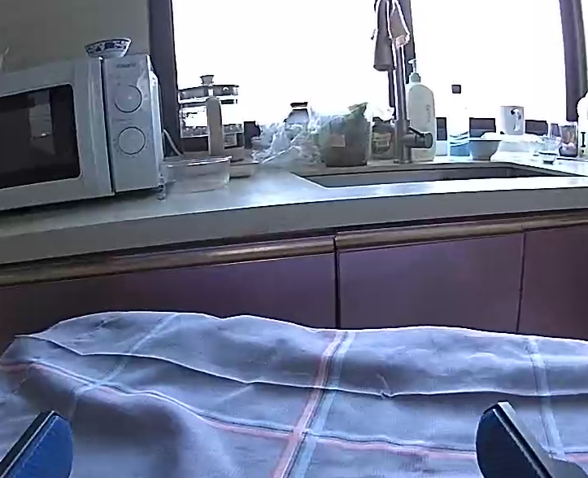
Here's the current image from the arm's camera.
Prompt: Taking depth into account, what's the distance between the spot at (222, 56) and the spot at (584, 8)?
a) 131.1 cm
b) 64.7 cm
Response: a

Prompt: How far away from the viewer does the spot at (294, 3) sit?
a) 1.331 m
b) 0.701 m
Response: a

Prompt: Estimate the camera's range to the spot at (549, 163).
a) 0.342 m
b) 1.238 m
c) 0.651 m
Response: b

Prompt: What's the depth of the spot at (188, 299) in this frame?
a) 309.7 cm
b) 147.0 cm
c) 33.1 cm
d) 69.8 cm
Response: d

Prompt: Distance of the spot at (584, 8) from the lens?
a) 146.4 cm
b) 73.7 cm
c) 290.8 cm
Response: a

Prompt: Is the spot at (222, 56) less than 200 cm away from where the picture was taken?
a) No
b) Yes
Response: b

